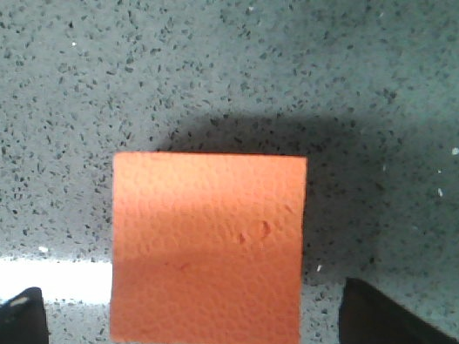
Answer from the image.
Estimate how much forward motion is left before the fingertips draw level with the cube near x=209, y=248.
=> 0.8 in
